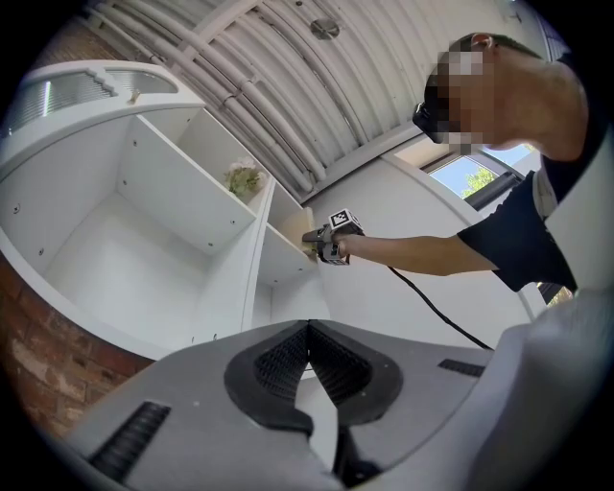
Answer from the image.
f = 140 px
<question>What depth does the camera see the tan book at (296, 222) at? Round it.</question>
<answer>That's 25in.</answer>
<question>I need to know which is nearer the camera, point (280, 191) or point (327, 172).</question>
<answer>Point (280, 191).</answer>
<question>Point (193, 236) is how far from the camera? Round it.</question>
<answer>It's roughly 15in from the lens.</answer>
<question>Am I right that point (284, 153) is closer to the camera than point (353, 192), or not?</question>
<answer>Yes</answer>
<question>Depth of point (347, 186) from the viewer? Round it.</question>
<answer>That's 53in.</answer>
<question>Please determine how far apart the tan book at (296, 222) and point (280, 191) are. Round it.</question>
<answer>About 6in.</answer>
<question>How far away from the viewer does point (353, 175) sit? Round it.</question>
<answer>55in, roughly.</answer>
